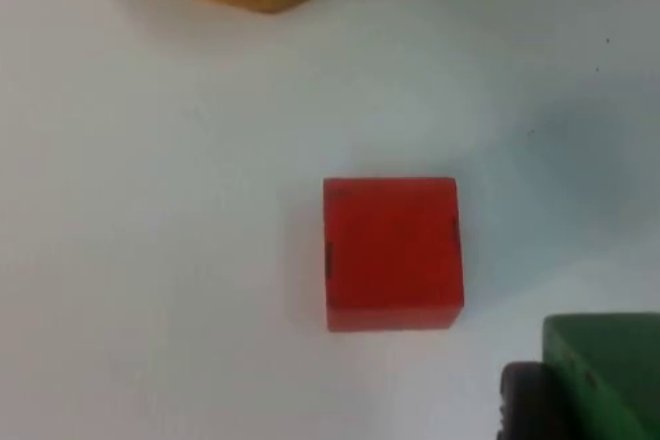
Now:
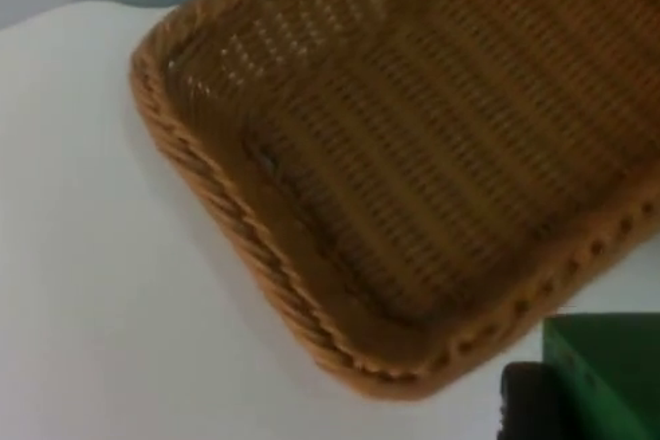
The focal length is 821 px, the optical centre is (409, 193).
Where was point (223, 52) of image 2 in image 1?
out of view
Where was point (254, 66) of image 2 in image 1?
out of view
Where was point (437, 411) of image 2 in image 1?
[284, 63]
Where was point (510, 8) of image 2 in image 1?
out of view
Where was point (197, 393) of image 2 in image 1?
[51, 39]
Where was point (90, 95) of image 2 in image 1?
out of view
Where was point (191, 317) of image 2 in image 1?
out of view
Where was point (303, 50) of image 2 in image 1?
out of view
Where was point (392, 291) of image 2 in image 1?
out of view
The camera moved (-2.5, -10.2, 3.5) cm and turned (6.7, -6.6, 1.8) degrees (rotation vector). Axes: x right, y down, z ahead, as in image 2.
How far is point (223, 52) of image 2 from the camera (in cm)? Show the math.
Same point in image 1: out of view, so can't triangulate
Depth ≈ 36.5 cm
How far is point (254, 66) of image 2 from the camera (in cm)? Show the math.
Same point in image 1: out of view, so can't triangulate
Depth ≈ 37.8 cm
